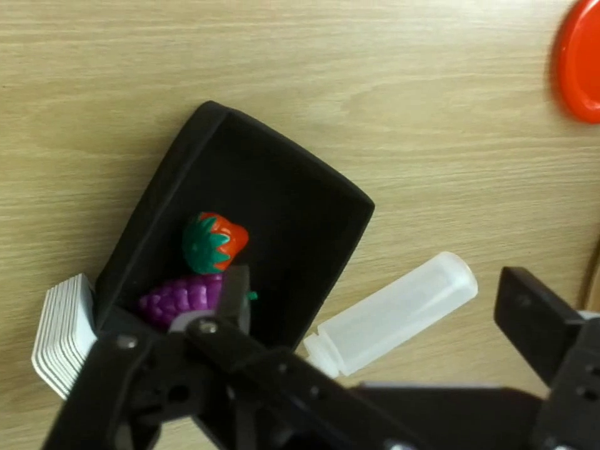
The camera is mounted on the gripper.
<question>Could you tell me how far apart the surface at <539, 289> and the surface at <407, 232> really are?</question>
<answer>About 0.30 m</answer>
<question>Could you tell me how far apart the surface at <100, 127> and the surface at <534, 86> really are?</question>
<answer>About 0.39 m</answer>
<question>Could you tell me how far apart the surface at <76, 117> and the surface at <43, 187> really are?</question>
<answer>About 0.05 m</answer>
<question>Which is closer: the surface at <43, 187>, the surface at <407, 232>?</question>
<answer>The surface at <43, 187></answer>
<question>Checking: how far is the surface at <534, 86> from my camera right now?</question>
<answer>About 0.45 m</answer>
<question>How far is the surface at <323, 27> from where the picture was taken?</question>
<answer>About 0.35 m</answer>
